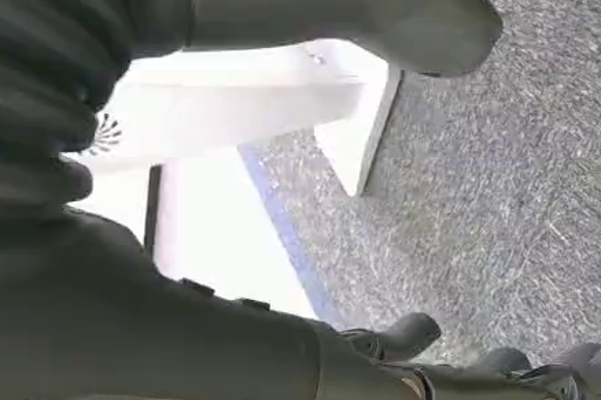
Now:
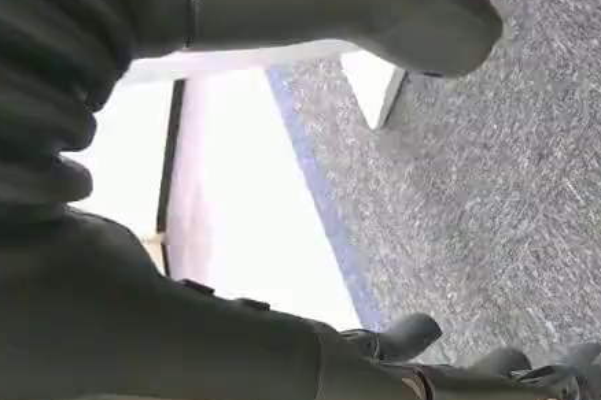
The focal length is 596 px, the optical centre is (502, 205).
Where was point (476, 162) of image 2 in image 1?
[458, 216]
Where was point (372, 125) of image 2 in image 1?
[351, 193]
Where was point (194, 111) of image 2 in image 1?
[170, 202]
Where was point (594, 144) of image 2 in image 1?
[572, 184]
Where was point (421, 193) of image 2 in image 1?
[407, 255]
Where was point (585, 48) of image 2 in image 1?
[552, 93]
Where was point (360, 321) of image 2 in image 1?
hidden
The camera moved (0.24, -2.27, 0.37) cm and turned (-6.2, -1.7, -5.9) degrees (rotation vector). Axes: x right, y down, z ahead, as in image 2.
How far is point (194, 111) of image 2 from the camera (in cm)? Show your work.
Same point in image 1: (170, 202)
Lens distortion: small
Corrected for the turn = (170, 202) rotated by (6.2, 1.7, 5.9) degrees = (195, 105)
Parallax in y = 105 - 111 = -6 px, too small to triangulate
Depth: about 266.6 cm
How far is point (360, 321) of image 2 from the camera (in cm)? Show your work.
Same point in image 1: hidden, so can't triangulate
Depth: about 142.6 cm
